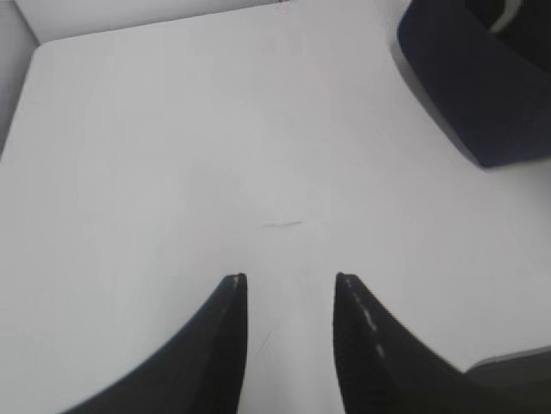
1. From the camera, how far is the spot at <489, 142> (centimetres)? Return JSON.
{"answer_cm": 39.4}
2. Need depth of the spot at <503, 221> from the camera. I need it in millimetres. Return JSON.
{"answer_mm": 361}
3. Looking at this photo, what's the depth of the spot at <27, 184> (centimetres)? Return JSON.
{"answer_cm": 44.1}
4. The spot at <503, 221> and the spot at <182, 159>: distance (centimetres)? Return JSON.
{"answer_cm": 30.7}
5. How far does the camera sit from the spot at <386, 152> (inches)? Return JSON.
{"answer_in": 16.5}
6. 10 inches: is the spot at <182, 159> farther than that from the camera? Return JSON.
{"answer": true}
